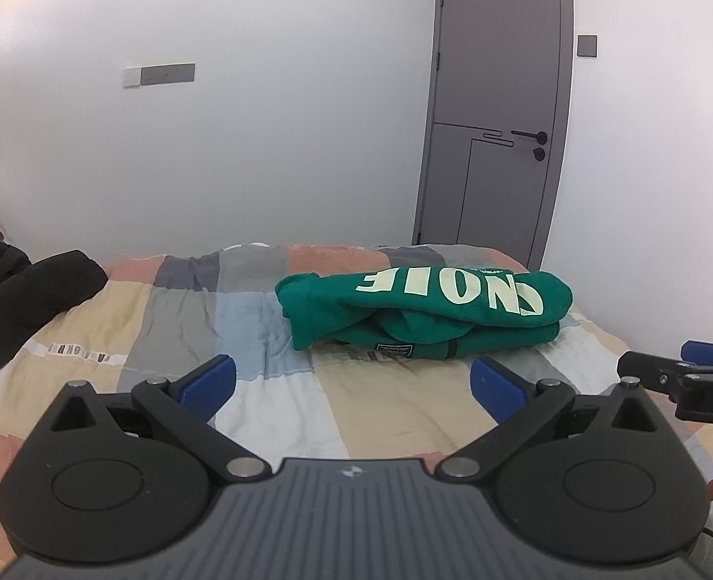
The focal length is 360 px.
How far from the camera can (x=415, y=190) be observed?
6.778 ft

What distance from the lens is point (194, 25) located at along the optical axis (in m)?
1.208

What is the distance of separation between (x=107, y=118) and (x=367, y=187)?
1.418 m

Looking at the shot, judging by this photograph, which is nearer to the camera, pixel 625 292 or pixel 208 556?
pixel 208 556

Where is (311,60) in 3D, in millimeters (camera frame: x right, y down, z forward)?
(-219, -1111, 1511)

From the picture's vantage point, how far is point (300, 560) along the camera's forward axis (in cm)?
4.3

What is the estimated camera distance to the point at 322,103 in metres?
1.644

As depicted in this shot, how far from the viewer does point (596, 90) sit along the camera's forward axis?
0.885 m

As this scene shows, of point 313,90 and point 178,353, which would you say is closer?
point 178,353

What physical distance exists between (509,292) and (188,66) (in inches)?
63.87

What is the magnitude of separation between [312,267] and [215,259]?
23.8 centimetres

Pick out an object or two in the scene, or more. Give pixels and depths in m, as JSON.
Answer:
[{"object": "green sweatshirt", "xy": [423, 309], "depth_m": 0.527}, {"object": "door", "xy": [496, 115], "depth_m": 1.371}]

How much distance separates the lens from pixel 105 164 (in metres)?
1.351

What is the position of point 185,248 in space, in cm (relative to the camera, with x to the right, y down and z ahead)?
(-87.5, -21.1, 172.1)

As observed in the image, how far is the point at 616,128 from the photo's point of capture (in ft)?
2.800

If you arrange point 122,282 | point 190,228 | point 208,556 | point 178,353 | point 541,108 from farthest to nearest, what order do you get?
point 190,228 → point 541,108 → point 122,282 → point 178,353 → point 208,556

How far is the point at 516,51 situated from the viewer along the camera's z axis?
1.164 meters

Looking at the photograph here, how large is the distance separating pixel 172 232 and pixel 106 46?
1025mm
